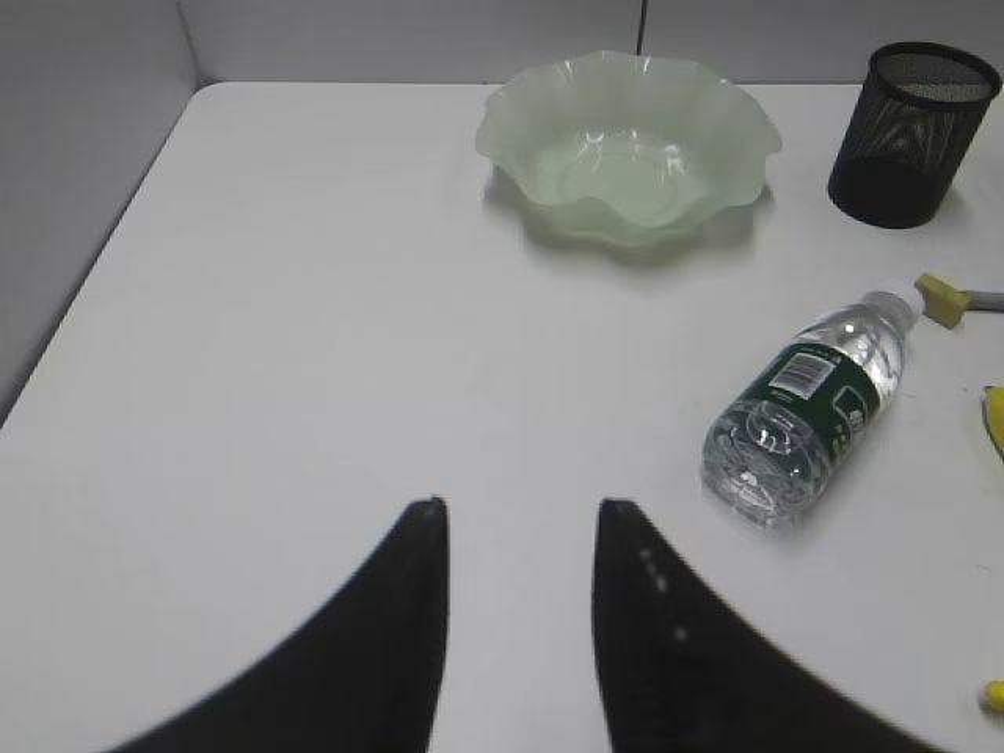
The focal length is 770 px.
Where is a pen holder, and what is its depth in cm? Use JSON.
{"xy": [913, 132], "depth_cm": 50.6}
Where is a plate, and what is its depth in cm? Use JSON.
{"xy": [518, 127], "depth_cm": 59.5}
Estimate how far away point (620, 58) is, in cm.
62.1
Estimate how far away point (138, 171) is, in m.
0.608
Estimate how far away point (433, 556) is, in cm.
10.0
